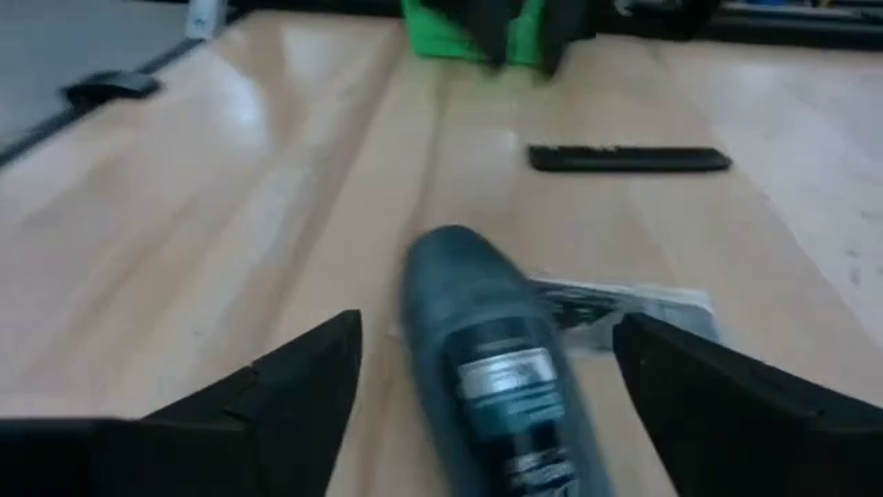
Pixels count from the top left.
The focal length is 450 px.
Operator: How far does the hand need to go straight ahead to be even with the black tube at (628, 159)? [centimeters] Format: JSON
Robot: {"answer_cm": 17.7}
Operator: Side of the black tube at (628, 159) with respect to the end effector: left or right? Format: JSON
Robot: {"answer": "right"}
Operator: Tell the distance of the fingers tips to the bottle at (490, 359). [centimeters] Format: JSON
Robot: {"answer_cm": 0.8}
